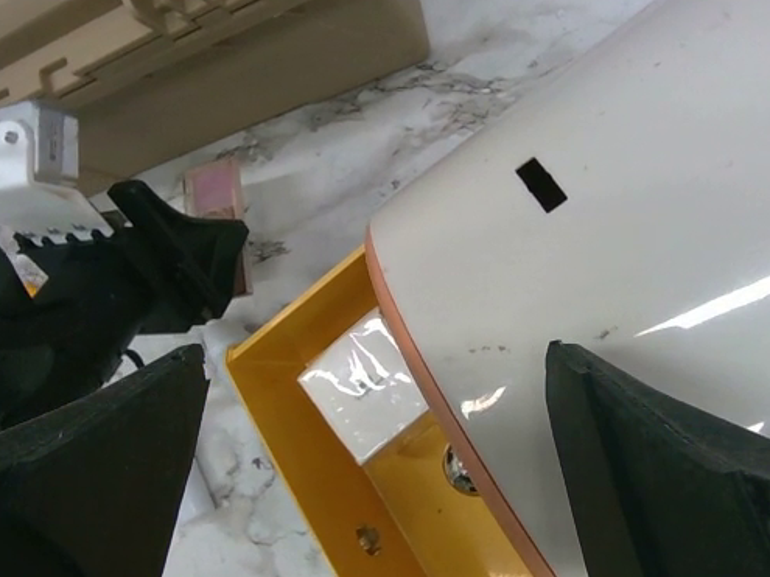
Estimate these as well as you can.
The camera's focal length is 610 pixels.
Query: Give me the side offset to the yellow tray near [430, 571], measured from the fingertips.
Result: Right: 2.1 cm.
Query: Tell me the along-axis distance from the gripper's tips to the yellow tray.
Result: 0.8 cm.
